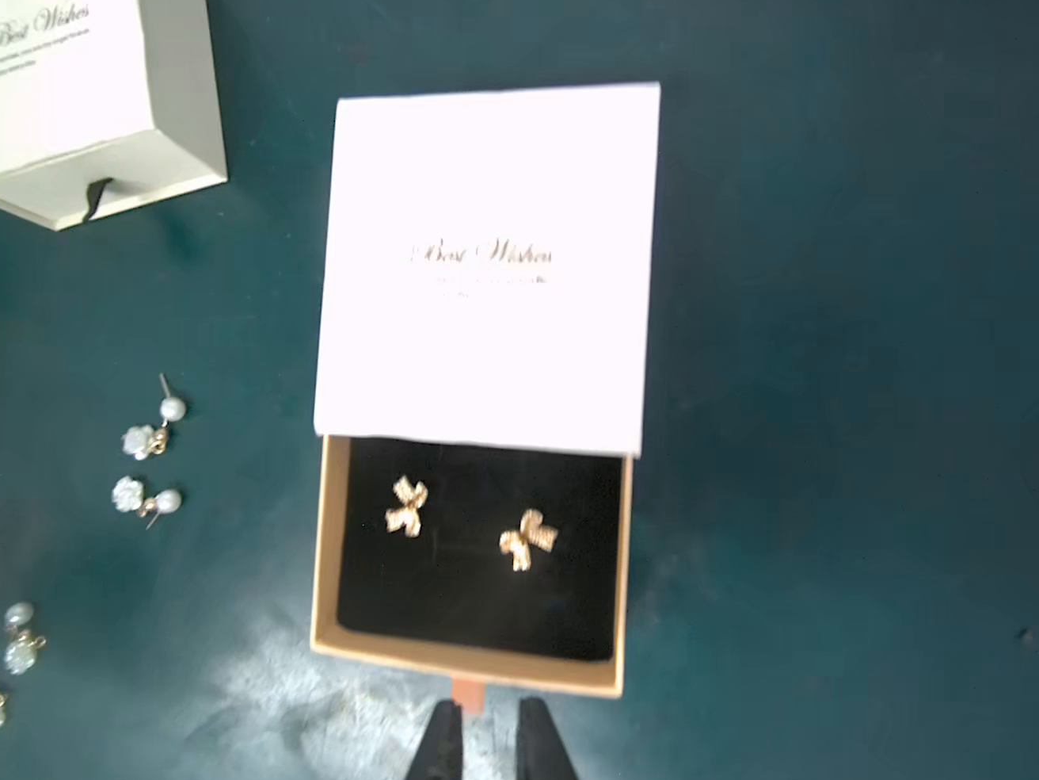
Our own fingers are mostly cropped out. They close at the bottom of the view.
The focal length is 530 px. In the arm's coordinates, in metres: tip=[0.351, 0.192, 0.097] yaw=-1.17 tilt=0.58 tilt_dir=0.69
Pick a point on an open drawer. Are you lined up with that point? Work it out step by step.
Open drawer: at (329, 544)
Going straight down, the gripper lands at: (511, 634)
Offset right in the picture: about -0.056 m
Offset up in the picture: about 0.025 m
Picture right, in the arm's axes = (cos(yaw), sin(yaw)) = (cos(-1.17), sin(-1.17)) = (0.390, -0.921)
Picture up, in the arm's axes = (-sin(yaw), cos(yaw)) = (0.921, 0.390)
Move = offset right * picture right + offset up * picture up = -0.056 * (0.390, -0.921) + 0.025 * (0.921, 0.390) = (0.001, 0.061) m
Goal = tip + move = (0.351, 0.192) + (0.001, 0.061) = (0.352, 0.253) m
Distance to move = sqrt(0.001^2 + 0.061^2) = 0.061 m
Lined up (within 0.02 m)? 0.061 >= 0.02, so no
